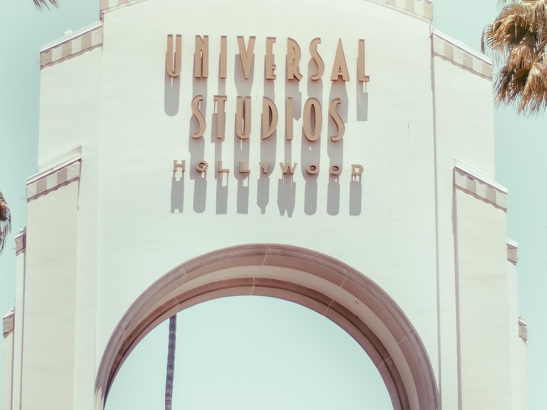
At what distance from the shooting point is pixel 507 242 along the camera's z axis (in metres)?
15.1

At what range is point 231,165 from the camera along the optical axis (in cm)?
1490

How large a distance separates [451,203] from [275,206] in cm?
206

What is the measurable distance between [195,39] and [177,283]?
9.31ft

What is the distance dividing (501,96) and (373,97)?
37.7ft

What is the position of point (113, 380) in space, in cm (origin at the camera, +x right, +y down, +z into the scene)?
(-187, 206, 1514)

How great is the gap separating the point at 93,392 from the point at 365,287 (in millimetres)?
3320

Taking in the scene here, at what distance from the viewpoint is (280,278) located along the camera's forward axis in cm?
1642

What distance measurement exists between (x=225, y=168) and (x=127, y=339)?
2.35 meters

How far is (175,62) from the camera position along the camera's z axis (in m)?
15.0

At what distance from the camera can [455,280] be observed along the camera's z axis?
1484cm

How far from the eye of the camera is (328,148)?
593 inches

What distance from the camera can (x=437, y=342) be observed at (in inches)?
578

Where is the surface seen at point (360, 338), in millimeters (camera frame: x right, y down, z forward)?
(1140, 1738, 16846)

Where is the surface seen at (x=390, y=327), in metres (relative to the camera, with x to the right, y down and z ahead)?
(1.39, 1.46, 15.42)

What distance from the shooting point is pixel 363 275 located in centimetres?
1477

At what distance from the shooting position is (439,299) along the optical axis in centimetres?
1481

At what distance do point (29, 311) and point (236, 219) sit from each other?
2.55 metres
